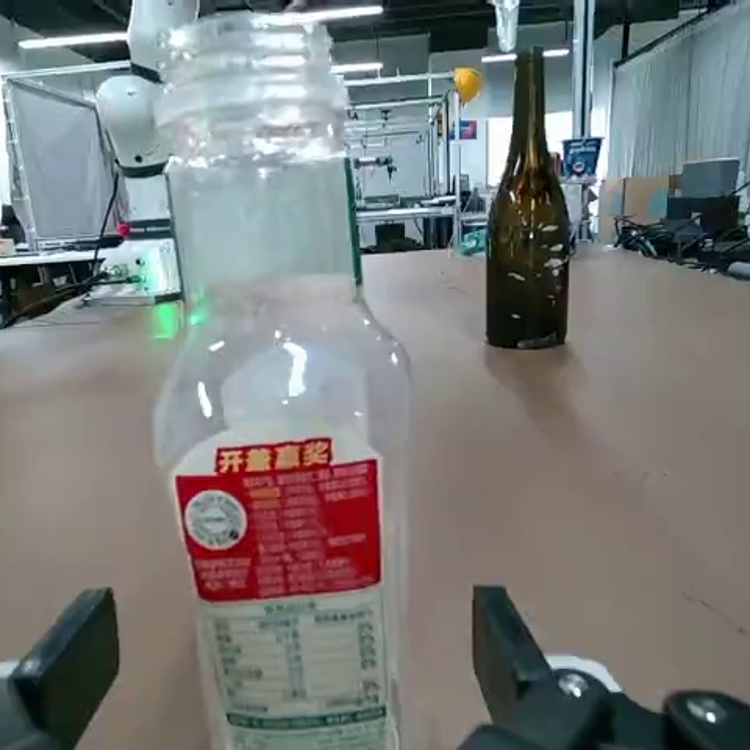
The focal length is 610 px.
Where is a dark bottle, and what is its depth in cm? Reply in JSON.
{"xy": [527, 222], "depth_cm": 60.9}
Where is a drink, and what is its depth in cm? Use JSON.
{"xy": [280, 417], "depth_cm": 11.9}
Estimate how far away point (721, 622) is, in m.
0.231
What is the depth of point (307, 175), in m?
0.119
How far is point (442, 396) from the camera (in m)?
0.511
